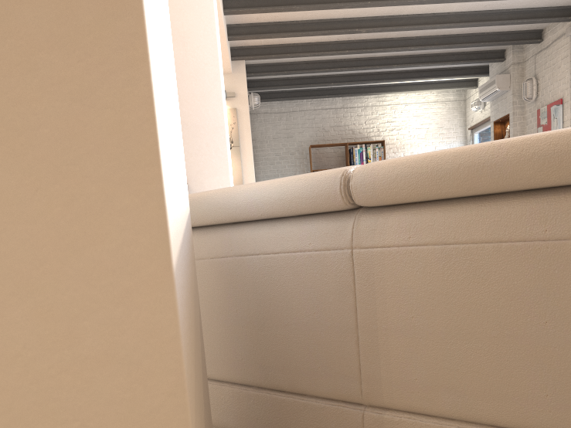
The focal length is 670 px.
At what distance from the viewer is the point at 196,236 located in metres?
1.97

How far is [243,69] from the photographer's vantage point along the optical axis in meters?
9.35

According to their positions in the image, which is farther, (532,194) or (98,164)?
(98,164)

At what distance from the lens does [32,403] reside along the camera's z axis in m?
1.33

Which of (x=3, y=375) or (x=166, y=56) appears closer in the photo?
(x=3, y=375)

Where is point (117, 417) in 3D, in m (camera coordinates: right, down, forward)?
(-0.34, 0.41, 1.33)

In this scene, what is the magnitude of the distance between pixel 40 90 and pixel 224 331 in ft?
2.63

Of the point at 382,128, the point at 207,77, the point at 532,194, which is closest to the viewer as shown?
the point at 532,194

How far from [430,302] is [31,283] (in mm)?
792

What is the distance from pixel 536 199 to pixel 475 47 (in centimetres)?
945

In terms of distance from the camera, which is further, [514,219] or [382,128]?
[382,128]

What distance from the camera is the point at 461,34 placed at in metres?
9.37

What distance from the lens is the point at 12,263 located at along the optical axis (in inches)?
52.8

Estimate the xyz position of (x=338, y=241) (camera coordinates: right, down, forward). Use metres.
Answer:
(0.12, 0.06, 1.54)

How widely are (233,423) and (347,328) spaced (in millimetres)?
558

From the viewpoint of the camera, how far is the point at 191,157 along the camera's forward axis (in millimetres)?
5093

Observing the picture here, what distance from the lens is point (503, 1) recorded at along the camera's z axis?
8.19 m

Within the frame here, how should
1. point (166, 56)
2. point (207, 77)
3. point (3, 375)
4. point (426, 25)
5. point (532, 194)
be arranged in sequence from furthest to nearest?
point (426, 25)
point (207, 77)
point (166, 56)
point (3, 375)
point (532, 194)

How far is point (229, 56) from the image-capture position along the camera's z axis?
850cm

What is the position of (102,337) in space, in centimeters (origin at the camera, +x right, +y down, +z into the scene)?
(-37, 25, 134)

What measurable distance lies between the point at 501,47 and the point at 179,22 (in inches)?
252

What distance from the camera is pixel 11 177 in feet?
4.42

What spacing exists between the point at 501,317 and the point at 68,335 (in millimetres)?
844
